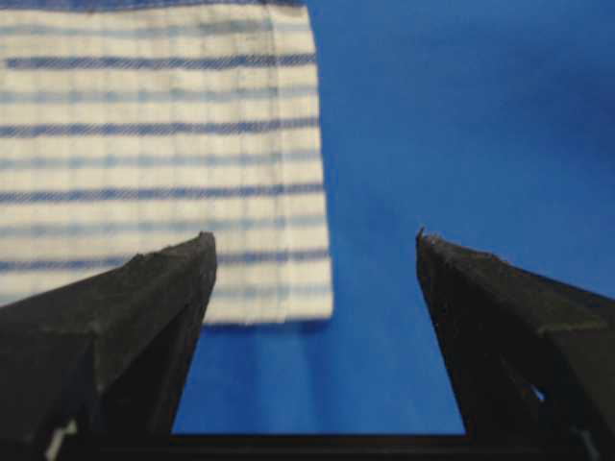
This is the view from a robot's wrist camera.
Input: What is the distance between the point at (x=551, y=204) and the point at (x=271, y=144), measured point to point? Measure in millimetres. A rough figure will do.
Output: 137 mm
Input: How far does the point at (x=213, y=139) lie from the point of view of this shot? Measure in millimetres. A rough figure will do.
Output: 278 mm
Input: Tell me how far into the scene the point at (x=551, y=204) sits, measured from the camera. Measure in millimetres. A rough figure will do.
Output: 293 mm
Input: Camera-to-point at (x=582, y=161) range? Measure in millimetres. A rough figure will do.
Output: 298 mm
